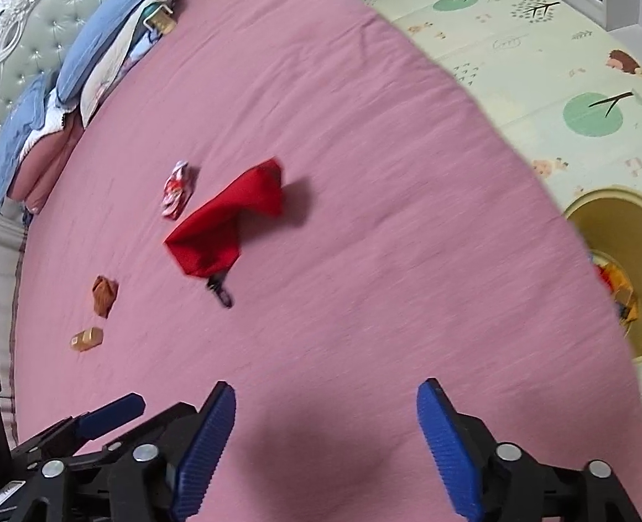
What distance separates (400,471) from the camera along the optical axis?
21.9 cm

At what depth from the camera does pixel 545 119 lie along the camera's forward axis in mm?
717

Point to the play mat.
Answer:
(577, 66)

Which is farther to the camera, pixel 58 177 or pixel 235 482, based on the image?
pixel 58 177

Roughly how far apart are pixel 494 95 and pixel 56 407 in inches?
58.07

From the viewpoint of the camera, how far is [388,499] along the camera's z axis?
0.705ft

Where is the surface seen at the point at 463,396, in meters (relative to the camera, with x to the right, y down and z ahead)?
(0.104, 0.097, 0.217)

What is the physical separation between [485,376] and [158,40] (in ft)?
4.791

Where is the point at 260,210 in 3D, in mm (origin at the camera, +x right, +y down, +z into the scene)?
(-56, -48, 312)

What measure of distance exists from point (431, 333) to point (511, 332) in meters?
0.063

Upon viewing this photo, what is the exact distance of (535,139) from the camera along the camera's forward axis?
2.368 feet

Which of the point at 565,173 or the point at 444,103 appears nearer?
the point at 444,103

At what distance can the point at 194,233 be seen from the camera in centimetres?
35.1

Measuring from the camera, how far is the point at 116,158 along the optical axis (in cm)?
73.7

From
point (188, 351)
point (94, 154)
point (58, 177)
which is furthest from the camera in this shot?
point (58, 177)

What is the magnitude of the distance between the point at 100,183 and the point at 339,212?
760 mm

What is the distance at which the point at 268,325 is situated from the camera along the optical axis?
1.068ft

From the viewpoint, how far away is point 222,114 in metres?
0.497
